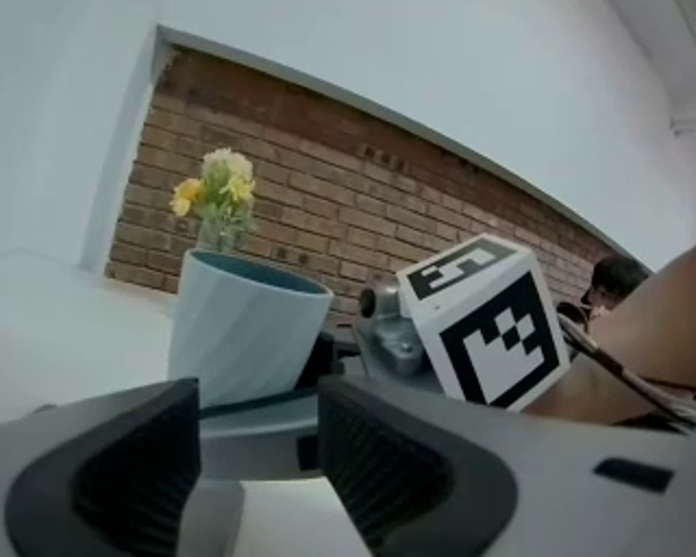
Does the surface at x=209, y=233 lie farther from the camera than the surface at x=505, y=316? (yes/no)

Yes

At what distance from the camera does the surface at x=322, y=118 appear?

The camera is separated from the surface at x=322, y=118 by 97 centimetres.

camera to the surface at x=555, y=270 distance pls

From the viewpoint of this photo, the surface at x=555, y=270 is 170 centimetres away.

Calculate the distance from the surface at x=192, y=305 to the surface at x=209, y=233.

The distance separating the surface at x=192, y=305 and the surface at x=209, y=233 is roughly 45 centimetres.

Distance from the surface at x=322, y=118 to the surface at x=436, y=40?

The Euclidean distance from the surface at x=436, y=40 to the surface at x=322, y=118 measures 48 centimetres.

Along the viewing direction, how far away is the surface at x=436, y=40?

In this image, the depth of the surface at x=436, y=40 is roughly 94 centimetres.

